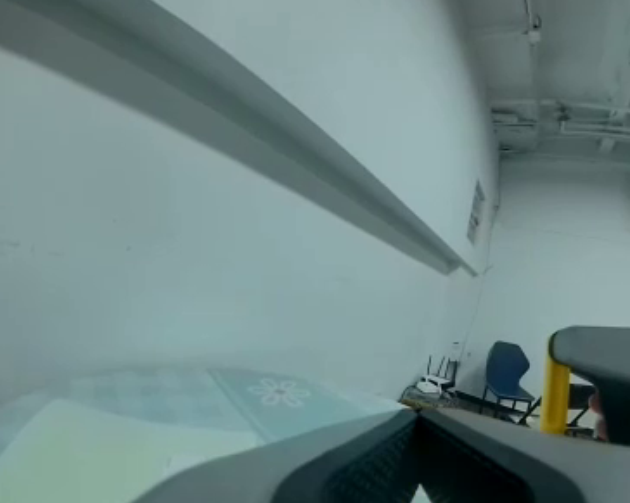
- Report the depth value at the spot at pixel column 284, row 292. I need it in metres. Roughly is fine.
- 1.0 meters
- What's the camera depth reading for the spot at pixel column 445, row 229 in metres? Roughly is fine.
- 1.6 meters
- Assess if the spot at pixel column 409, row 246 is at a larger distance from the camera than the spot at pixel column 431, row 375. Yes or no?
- no
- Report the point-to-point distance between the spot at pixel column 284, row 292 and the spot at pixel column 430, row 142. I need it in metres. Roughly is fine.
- 1.1 meters
